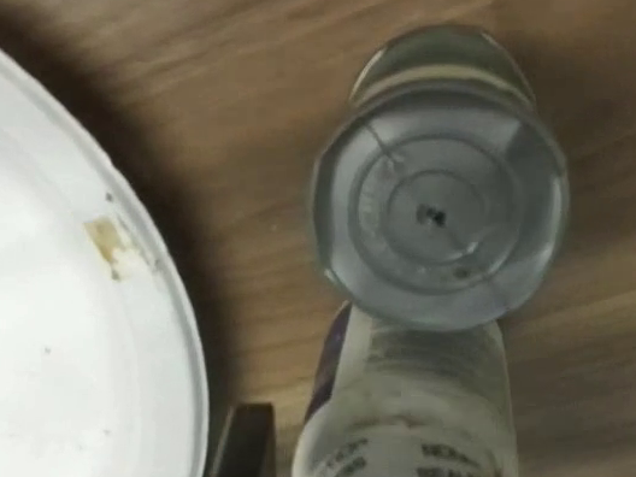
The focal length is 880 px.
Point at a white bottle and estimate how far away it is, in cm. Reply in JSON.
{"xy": [405, 476], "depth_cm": 15.4}
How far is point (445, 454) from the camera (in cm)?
16.0
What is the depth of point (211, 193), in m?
0.222
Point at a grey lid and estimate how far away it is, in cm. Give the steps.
Pixel: (442, 169)
Edge pixels: (312, 205), (566, 205)
Apparent span = 566 - 312 = 254 px
Real span ≈ 4.3 cm
Distance from the camera = focal length · real span / apparent span = 880 · 4.3 / 254 = 14.9 cm
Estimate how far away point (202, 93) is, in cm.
21.1
